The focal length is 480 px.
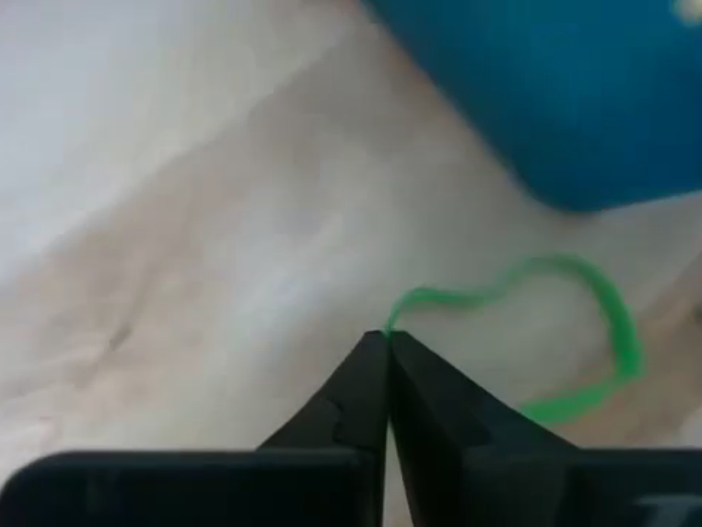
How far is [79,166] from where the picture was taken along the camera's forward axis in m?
0.118

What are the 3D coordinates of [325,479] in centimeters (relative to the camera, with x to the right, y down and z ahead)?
(-0.2, 1.6, 3.5)

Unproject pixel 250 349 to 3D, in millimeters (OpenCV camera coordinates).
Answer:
(-24, 21, 114)

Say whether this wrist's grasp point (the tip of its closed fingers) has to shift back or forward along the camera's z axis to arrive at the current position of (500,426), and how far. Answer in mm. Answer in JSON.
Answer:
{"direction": "back", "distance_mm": 46}

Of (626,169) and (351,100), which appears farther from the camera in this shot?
(351,100)

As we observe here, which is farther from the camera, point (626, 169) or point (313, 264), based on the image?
point (313, 264)

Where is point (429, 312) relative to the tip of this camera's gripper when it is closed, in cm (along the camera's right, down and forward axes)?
(1.0, -0.8, 1.0)

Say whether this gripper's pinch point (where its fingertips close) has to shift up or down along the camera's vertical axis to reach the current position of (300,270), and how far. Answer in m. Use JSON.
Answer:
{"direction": "up", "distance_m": 0.018}

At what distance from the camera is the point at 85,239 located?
11.5 centimetres

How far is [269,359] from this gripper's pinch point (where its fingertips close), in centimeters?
2.9

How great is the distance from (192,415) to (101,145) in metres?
0.071

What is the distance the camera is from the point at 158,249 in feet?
0.380

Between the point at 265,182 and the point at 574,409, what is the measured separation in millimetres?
96

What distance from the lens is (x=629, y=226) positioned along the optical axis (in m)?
0.127

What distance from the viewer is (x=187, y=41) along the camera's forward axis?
12.5 centimetres

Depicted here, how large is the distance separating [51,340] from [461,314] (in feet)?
0.325

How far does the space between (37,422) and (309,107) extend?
0.330 feet

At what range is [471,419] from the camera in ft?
0.215

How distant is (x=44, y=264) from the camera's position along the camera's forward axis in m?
0.113

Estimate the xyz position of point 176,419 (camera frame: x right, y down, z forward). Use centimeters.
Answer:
(-4.1, 3.7, 11.0)

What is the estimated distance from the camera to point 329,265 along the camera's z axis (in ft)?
0.390

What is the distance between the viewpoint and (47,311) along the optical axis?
0.365ft

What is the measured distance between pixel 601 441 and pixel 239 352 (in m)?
0.092
